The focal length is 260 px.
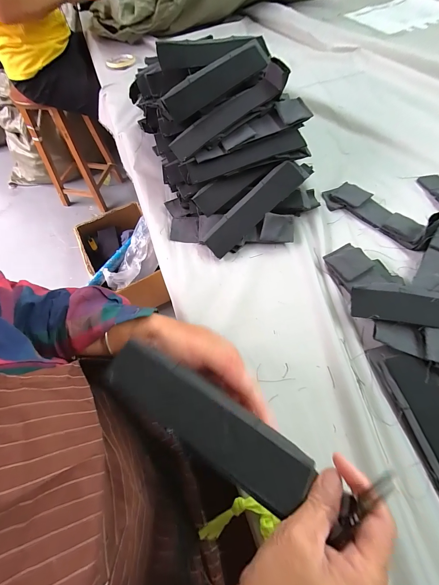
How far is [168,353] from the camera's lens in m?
0.243

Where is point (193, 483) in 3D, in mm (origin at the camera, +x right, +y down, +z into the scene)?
(-36, 234, 346)

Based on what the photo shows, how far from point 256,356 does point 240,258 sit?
15.3 centimetres

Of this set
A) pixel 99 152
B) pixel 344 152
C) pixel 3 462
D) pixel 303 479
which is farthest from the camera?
pixel 99 152

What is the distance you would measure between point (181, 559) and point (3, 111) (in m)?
1.913

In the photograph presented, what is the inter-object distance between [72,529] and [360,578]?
180mm

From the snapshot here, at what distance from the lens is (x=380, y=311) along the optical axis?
0.354 metres

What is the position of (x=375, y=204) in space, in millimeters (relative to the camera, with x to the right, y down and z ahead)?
(260, -155, 470)

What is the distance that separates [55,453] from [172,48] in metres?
0.520

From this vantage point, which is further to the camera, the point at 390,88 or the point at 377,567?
the point at 390,88

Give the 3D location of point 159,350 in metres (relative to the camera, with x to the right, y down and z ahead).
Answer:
(-0.058, 0.052, 0.245)

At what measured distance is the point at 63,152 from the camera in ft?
4.426

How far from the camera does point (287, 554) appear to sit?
191 millimetres

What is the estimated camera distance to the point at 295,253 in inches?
16.91

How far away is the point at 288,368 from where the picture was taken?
355 millimetres

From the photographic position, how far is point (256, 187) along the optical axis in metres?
0.419

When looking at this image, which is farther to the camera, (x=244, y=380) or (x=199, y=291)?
(x=199, y=291)

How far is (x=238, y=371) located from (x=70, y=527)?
6.05 inches

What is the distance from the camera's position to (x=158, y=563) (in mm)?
310

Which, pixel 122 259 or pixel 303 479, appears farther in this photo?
pixel 122 259

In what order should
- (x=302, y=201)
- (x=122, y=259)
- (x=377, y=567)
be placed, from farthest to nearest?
(x=122, y=259), (x=302, y=201), (x=377, y=567)

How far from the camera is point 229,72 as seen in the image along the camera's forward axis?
1.272 feet

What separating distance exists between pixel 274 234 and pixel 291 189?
81 mm
